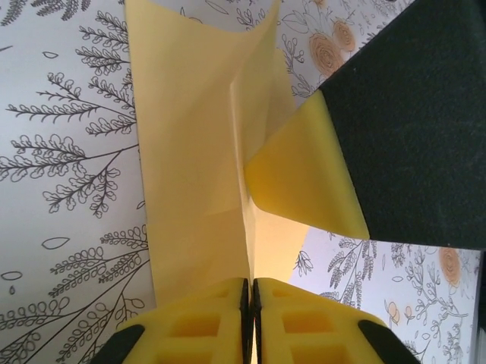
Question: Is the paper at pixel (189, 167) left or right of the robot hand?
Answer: Left

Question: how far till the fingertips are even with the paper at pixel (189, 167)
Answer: Around 4 centimetres

